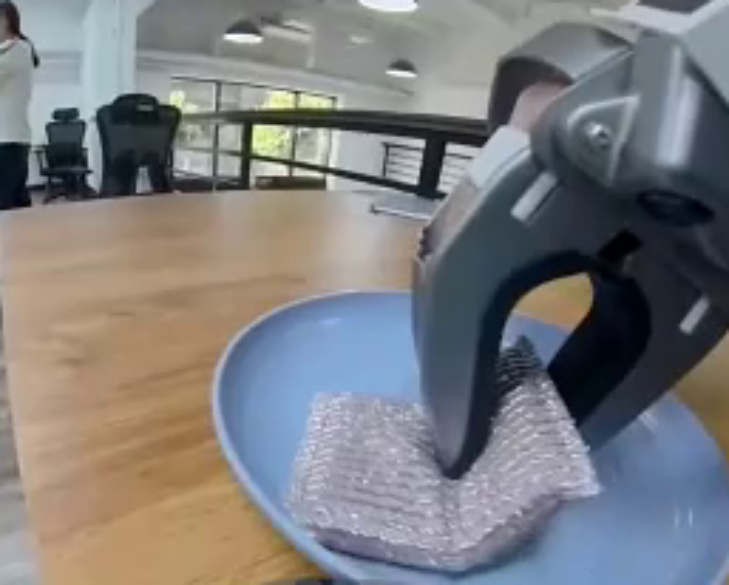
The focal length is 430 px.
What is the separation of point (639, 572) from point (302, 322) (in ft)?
0.744

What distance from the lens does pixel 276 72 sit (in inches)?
258.94

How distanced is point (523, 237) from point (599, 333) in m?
0.054

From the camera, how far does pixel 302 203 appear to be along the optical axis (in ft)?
2.780

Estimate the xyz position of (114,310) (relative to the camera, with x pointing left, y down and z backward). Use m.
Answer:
(0.196, 0.009, -0.305)

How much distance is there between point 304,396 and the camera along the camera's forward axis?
218 mm

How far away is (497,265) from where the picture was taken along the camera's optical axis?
11.8cm

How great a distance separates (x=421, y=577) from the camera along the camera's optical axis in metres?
0.123

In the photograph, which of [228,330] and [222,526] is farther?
[228,330]

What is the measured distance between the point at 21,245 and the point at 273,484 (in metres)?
0.501

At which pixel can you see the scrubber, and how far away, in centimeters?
(384,487), 14.3 centimeters

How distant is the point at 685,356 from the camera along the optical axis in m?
0.119

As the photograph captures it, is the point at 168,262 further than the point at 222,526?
Yes

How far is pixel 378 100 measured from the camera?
737.7 cm

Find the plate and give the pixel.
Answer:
(670, 512)

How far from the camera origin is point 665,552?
0.140 metres

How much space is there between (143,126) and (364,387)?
269.4 cm

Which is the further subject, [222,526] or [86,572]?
[222,526]

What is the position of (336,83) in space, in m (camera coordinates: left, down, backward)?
(0.441, -3.545, -7.058)
